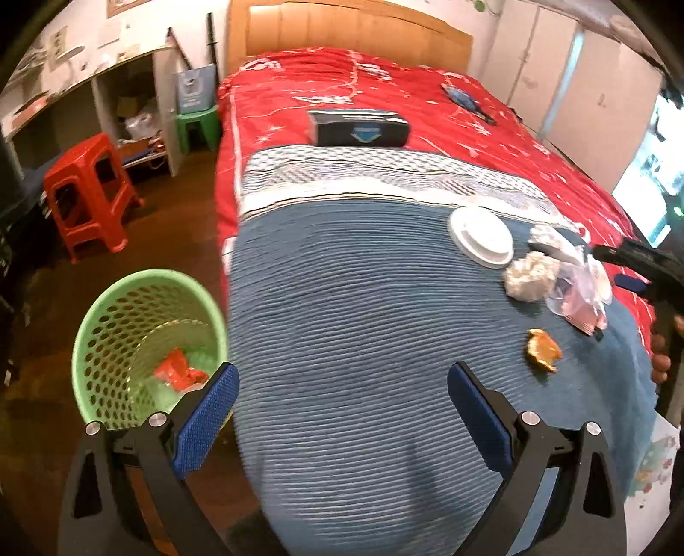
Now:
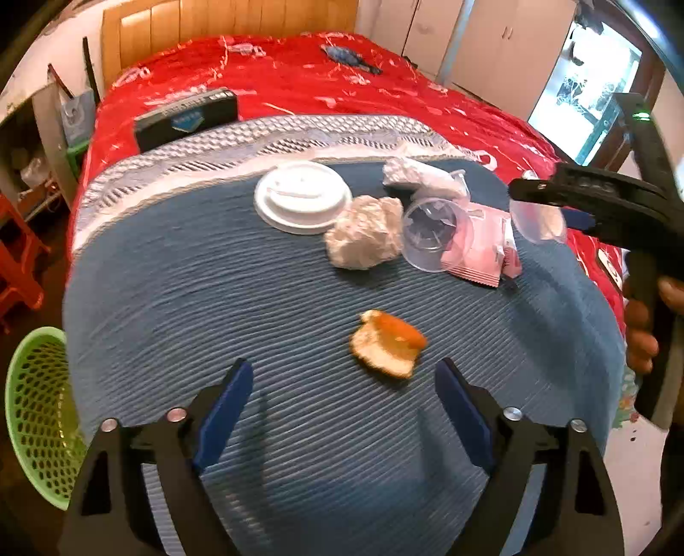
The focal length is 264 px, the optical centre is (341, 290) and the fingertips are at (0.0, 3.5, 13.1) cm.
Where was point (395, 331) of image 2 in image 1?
[549, 344]
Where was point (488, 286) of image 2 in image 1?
[585, 333]
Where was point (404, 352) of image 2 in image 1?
[552, 358]
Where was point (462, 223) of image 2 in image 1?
[579, 285]
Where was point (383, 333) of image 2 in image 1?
[544, 344]
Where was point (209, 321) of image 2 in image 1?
[439, 311]
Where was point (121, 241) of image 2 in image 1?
[329, 221]
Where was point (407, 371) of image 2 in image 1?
[554, 370]
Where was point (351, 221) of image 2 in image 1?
[529, 266]
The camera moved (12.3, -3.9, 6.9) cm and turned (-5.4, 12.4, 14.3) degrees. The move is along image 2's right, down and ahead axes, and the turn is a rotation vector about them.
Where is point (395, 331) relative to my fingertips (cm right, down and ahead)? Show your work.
In image 1: (549, 344)
Lens distortion: too large to triangulate
Depth by eye ≈ 15.7 cm
Right of the camera = (x - centre x) × depth / focal length = (395 - 341) × 15.7 / 264 = 3.2 cm
Down from the camera = (y - centre y) × depth / focal length = (331 - 290) × 15.7 / 264 = 2.4 cm
Offset = (right, down, depth) - fingertips = (3.2, 2.4, 15.7) - (0.0, 3.5, 13.1) = (3.2, -1.1, 2.6) cm
Between the fingers? no
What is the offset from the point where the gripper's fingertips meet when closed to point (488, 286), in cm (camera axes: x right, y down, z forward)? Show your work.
In image 1: (585, 333)
Lens distortion: too large to triangulate
Depth by eye ≈ 22.0 cm
Right of the camera ≈ 13.8 cm
Down from the camera ≈ -0.4 cm
Offset = (right, down, depth) - fingertips = (13.8, -0.4, 22.0) - (0.0, 3.5, 13.1) = (13.8, -3.9, 8.9) cm
Between the fingers? no
